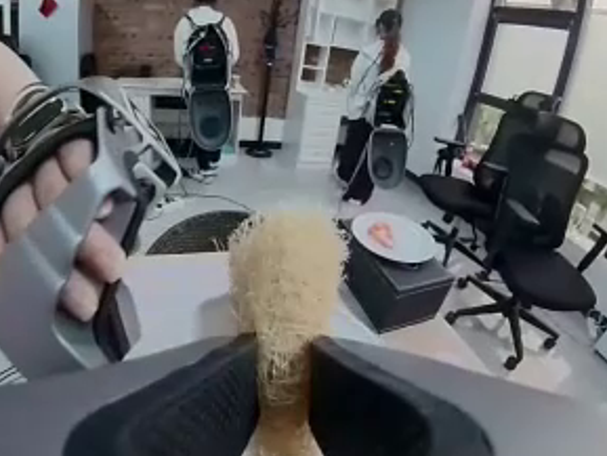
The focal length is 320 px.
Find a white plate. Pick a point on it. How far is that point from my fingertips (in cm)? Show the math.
Where the fingertips would meet: pixel (267, 332), depth ≈ 10.7 cm
White plate: pixel (414, 244), depth ≈ 52.7 cm
Ahead = object depth − fingertip depth = 52.7 − 10.7 = 42.0 cm
Right of the fingertips ≈ 23.0 cm
Down from the fingertips ≈ 5.5 cm
Straight-line distance = √(ahead² + right² + down²) = √(42.0² + 23.0² + 5.5²) = 48.2 cm
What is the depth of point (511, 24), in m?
2.390
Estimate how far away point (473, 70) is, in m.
2.775
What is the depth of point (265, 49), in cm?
314.7
